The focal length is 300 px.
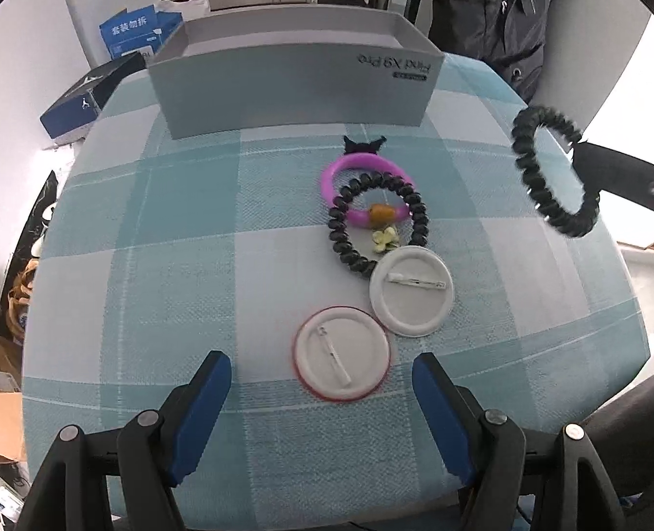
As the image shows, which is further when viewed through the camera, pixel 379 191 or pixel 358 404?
pixel 379 191

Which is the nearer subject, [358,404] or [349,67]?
[358,404]

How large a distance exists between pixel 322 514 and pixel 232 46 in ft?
1.05

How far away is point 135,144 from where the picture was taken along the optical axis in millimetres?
177

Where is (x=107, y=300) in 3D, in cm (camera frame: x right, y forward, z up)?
(-11.5, 12.6, -1.7)

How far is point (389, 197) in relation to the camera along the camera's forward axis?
166 millimetres

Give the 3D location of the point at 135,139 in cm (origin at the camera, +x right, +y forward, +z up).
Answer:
(-14.4, 17.9, 9.8)

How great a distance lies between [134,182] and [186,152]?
0.133ft

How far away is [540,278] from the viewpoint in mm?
150

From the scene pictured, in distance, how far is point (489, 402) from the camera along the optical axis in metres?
0.12

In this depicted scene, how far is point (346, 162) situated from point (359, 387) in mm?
118

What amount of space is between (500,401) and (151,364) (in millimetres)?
168

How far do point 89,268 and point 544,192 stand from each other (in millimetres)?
216

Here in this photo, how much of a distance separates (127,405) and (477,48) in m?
0.60

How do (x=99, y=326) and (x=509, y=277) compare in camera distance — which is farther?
(x=509, y=277)

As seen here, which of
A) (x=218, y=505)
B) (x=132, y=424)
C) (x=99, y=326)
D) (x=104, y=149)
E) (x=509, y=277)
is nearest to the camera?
(x=132, y=424)

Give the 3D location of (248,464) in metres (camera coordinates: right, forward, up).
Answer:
(-0.032, 0.101, -0.081)

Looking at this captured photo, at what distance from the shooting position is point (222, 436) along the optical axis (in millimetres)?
105

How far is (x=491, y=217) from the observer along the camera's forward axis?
16.7cm

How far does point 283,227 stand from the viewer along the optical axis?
152 millimetres

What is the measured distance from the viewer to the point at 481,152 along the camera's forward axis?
0.20 metres

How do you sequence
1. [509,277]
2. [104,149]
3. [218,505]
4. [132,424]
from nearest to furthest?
1. [132,424]
2. [218,505]
3. [509,277]
4. [104,149]

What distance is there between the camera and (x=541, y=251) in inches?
6.28
